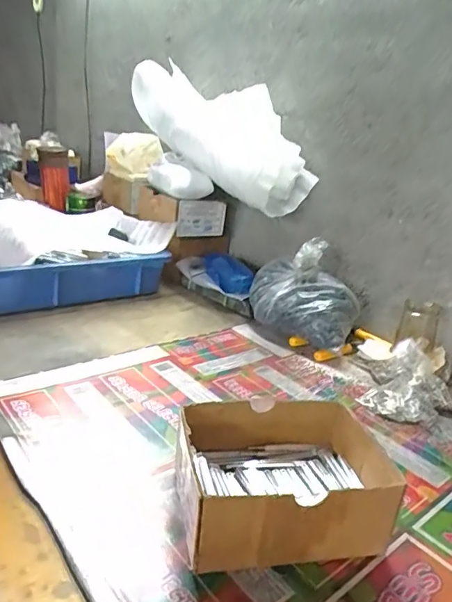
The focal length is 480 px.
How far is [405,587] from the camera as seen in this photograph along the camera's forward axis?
1.162 feet

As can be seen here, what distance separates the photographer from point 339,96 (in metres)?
0.77

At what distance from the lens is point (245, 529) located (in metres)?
0.33

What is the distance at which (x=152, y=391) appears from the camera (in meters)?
0.57

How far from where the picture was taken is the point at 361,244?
0.78m

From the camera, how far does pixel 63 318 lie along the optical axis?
0.73 metres

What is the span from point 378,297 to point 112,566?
575 mm

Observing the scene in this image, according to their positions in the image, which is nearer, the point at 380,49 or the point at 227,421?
the point at 227,421

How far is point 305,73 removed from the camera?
0.81 m

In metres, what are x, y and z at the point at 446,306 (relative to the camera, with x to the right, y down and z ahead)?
(0.315, 0.007, 0.683)

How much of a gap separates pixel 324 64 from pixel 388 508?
0.70 m

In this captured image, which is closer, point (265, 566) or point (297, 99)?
point (265, 566)

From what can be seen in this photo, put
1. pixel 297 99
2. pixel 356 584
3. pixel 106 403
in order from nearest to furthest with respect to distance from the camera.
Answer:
pixel 356 584
pixel 106 403
pixel 297 99

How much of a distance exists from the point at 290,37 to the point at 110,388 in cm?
64.1

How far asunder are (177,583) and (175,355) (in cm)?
34.4

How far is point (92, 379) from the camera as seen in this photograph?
576 millimetres

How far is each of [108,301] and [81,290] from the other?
0.171ft

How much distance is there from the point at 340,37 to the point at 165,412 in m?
0.64

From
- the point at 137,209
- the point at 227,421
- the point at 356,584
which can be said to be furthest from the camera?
the point at 137,209

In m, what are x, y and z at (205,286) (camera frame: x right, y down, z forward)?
(-0.038, -0.028, 0.884)

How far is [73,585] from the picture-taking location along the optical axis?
0.32 metres

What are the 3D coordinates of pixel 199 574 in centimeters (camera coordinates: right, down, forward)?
(-1.9, 19.7, 34.5)

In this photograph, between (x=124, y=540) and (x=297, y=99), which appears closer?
(x=124, y=540)
